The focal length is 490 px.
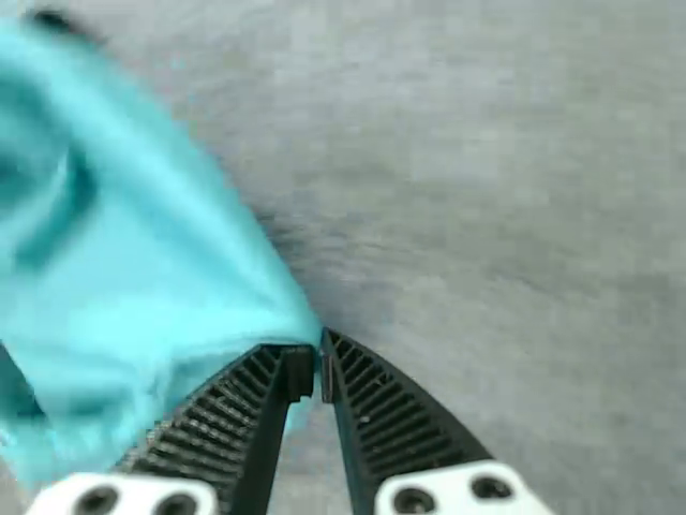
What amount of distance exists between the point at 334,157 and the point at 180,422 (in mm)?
140

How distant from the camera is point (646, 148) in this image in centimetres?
20.4

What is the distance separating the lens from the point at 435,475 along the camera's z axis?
0.251 ft

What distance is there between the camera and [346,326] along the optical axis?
0.683 feet

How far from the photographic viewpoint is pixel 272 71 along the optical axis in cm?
20.7

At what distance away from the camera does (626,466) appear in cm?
20.7

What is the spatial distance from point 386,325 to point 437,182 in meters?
0.064

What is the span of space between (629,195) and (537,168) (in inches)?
1.56

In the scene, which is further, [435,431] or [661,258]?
[661,258]

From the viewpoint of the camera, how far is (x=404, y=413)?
0.093 m

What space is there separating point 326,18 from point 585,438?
0.682 feet

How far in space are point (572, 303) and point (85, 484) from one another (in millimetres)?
192

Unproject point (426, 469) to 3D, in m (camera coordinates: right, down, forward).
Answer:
(0.015, 0.035, 0.080)

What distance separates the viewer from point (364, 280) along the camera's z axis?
0.683 ft

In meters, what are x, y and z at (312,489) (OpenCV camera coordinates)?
(-0.008, 0.100, 0.209)

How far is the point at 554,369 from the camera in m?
0.207

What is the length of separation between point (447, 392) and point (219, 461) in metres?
0.145

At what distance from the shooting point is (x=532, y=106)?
0.205 m

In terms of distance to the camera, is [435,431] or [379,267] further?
[379,267]

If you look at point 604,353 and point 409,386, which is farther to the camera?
point 604,353

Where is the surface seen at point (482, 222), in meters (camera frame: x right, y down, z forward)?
(0.064, -0.013, 0.206)
